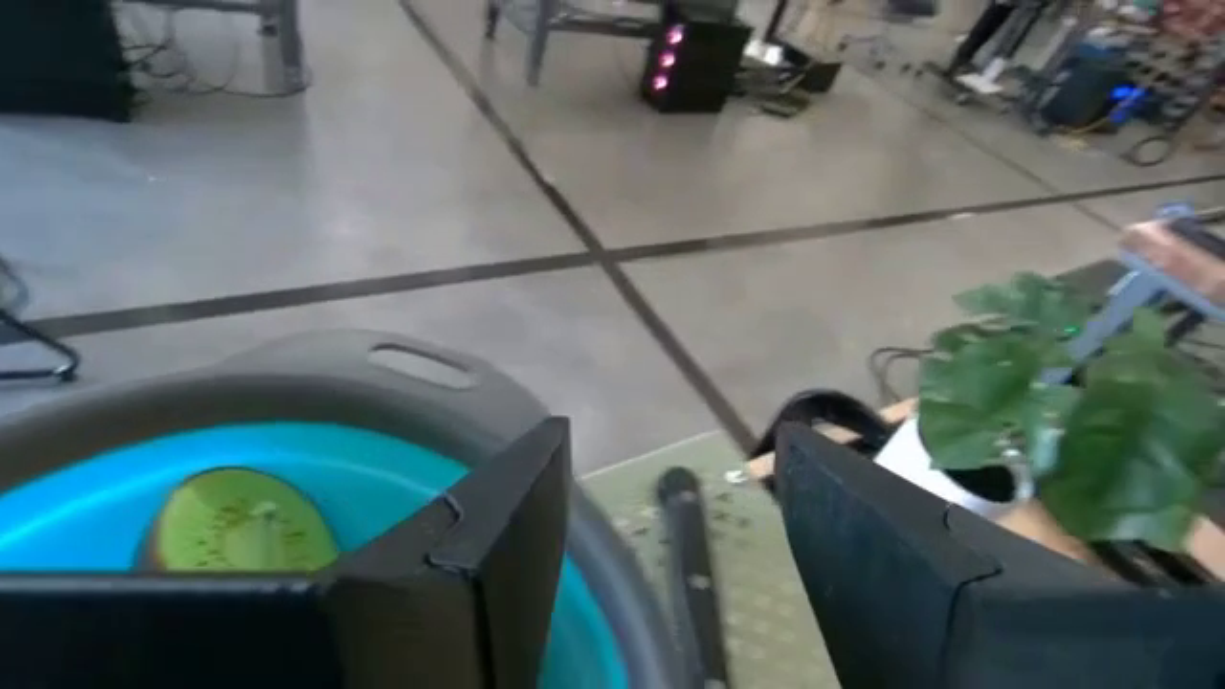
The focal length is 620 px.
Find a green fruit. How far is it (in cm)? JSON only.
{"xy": [240, 523], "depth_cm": 16.5}
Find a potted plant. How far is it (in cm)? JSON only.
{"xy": [1103, 441], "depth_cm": 34.6}
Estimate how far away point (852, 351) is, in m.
2.252
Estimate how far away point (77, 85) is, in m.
2.007
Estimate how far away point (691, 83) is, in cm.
341.7
